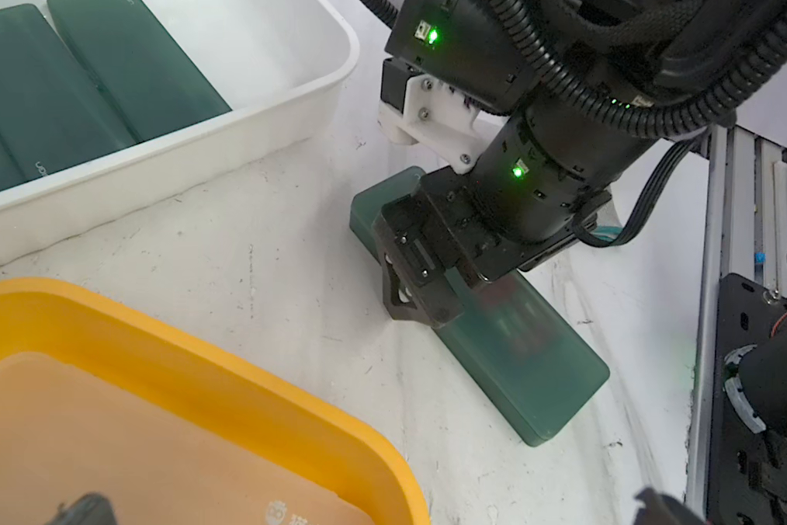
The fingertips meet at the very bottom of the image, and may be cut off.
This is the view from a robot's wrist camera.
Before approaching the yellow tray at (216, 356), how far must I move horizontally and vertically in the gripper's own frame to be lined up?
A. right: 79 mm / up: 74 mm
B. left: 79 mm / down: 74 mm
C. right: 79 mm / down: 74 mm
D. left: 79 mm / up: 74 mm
B
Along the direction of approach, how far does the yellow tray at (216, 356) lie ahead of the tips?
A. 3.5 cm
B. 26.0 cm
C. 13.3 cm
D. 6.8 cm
C
